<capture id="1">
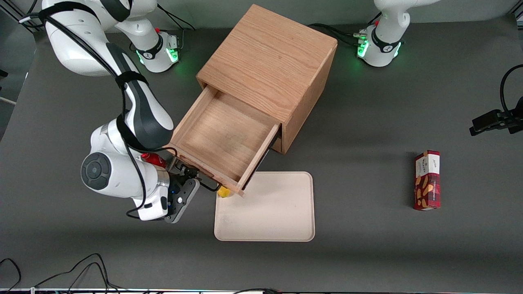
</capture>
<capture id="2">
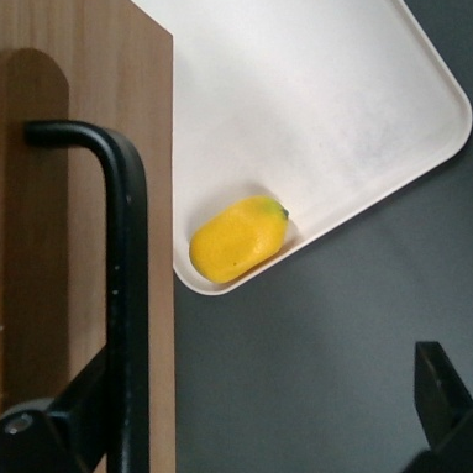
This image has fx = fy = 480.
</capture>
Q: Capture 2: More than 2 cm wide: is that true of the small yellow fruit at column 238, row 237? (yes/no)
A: Yes
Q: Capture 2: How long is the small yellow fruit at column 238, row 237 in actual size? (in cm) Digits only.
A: 8.1
